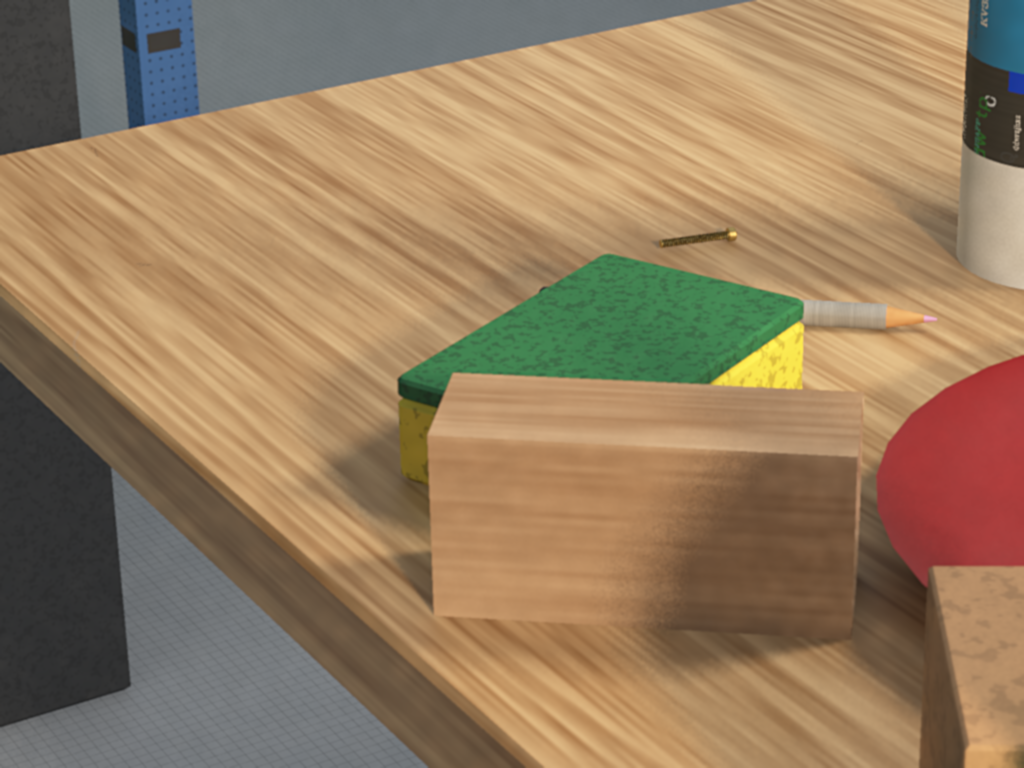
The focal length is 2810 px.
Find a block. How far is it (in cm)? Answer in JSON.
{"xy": [646, 504], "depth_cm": 68.0}
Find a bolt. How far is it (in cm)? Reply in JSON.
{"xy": [700, 238], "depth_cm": 91.8}
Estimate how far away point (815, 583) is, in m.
0.68
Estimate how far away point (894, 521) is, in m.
0.70
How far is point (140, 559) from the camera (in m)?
2.13
